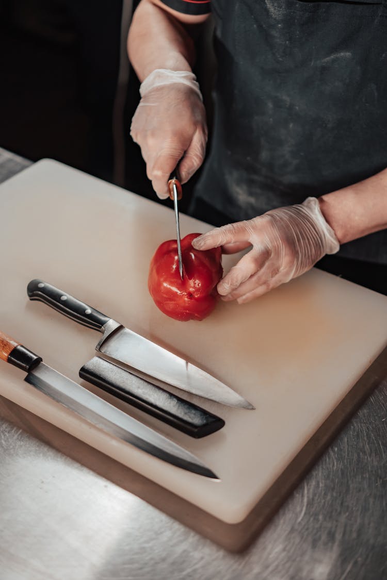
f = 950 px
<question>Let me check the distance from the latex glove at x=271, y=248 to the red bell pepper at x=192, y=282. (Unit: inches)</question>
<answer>4.4 in</answer>
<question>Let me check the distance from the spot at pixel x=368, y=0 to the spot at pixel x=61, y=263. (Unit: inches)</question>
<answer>20.0 in</answer>
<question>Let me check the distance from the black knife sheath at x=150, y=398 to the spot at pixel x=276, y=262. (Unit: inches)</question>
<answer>9.8 in</answer>
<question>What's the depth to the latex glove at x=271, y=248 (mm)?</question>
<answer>1148 mm</answer>
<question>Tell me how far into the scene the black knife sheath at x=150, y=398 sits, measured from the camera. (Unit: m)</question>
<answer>1.026 m</answer>
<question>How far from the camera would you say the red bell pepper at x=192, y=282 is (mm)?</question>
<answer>1109 mm</answer>
